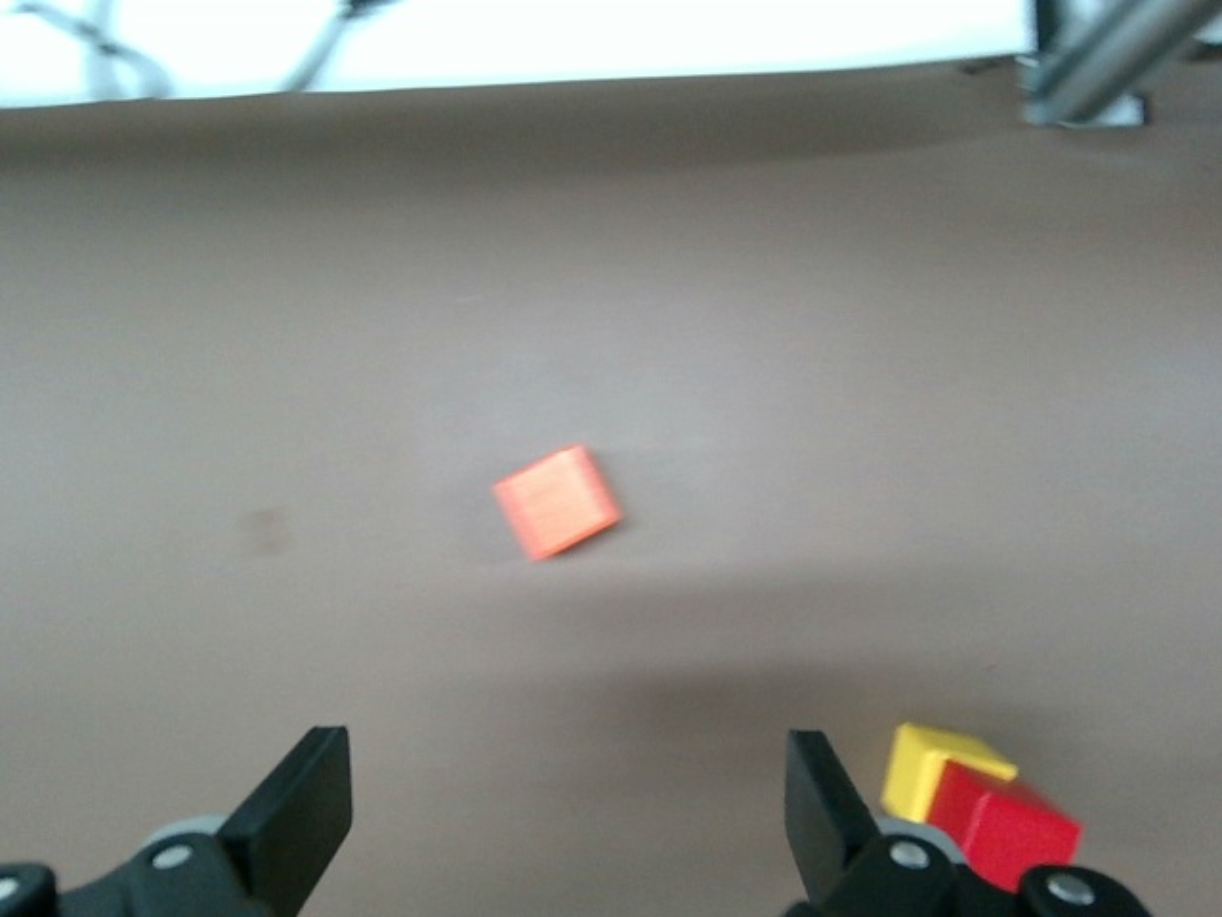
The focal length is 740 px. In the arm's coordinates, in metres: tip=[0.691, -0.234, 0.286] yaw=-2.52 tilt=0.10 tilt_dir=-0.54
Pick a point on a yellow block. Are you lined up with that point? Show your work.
Yellow block: pixel (923, 749)
Going straight down, the gripper lands at: (621, 569)
Offset right in the image ≈ 0.170 m
Offset up in the image ≈ -0.100 m
Image right, in the arm's axes = (cos(yaw), sin(yaw)) = (cos(-2.52), sin(-2.52)) = (-0.813, -0.582)
Image up, in the arm's axes = (-sin(yaw), cos(yaw)) = (0.582, -0.813)
Move = offset right × image right + offset up × image up = 0.170 × (-0.813, -0.582) + (-0.100) × (0.582, -0.813) = (-0.196, -0.018) m
New position = tip + move = (0.691, -0.234) + (-0.196, -0.018) = (0.495, -0.252) m
Length of the move = √((-0.196)² + (-0.018)²) = 0.197 m
Lined up (within 0.02 m)? 0.197 ≥ 0.02, so no
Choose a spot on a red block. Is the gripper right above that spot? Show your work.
Red block: pixel (1003, 826)
Going straight down, the gripper lands at: (621, 569)
Offset right in the image ≈ 0.185 m
Offset up in the image ≈ -0.113 m
Image right, in the arm's axes = (cos(yaw), sin(yaw)) = (cos(-2.52), sin(-2.52)) = (-0.813, -0.582)
Image up, in the arm's axes = (-sin(yaw), cos(yaw)) = (0.582, -0.813)
Move = offset right × image right + offset up × image up = 0.185 × (-0.813, -0.582) + (-0.113) × (0.582, -0.813) = (-0.216, -0.016) m
New position = tip + move = (0.691, -0.234) + (-0.216, -0.016) = (0.475, -0.250) m
Length of the move = √((-0.216)² + (-0.016)²) = 0.217 m
Lined up (within 0.02 m)? 0.217 ≥ 0.02, so no
